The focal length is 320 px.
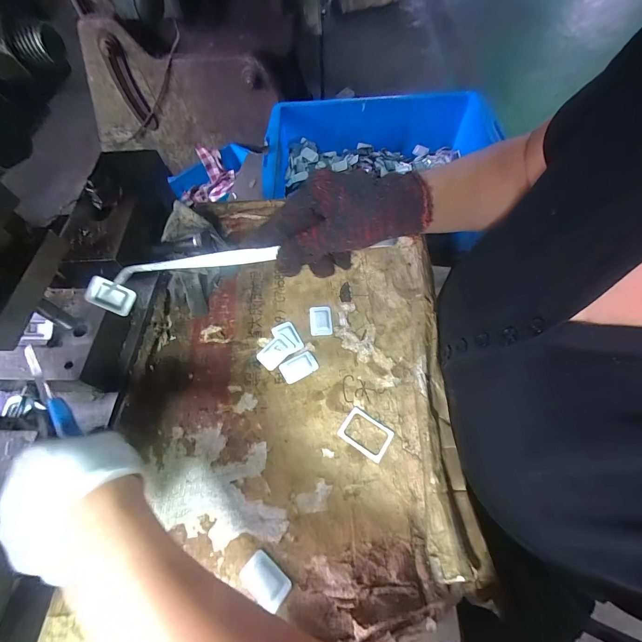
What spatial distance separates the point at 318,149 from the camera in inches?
32.51

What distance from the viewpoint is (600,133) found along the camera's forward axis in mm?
267

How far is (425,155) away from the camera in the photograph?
2.738 ft

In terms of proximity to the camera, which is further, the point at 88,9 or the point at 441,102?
the point at 88,9

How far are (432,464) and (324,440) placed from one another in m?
0.105

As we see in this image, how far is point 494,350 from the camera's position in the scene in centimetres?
24.3

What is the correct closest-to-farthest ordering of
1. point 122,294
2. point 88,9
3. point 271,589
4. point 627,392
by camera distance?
point 627,392
point 271,589
point 122,294
point 88,9

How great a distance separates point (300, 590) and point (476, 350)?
24.7 centimetres

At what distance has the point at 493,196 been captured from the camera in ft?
1.057

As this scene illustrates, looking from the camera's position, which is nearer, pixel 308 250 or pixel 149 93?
pixel 308 250

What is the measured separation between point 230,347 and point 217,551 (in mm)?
196

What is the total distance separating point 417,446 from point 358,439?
58 millimetres

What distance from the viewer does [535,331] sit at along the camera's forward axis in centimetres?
22.0

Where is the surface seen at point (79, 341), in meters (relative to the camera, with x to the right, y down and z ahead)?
(-0.238, 0.020, 0.313)

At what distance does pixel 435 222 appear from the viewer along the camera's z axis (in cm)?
32.4

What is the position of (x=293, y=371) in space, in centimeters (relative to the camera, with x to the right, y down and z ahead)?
(-3.1, 5.6, 35.8)

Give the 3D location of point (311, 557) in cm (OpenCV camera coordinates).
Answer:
(-0.8, 20.5, 27.7)

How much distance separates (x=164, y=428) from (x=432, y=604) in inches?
11.26

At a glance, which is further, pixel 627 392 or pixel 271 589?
pixel 271 589

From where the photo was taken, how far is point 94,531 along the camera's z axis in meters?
0.165

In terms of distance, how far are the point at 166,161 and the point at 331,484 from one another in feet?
5.762

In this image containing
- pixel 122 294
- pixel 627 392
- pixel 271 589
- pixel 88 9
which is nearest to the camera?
pixel 627 392

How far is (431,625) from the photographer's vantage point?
24.3cm
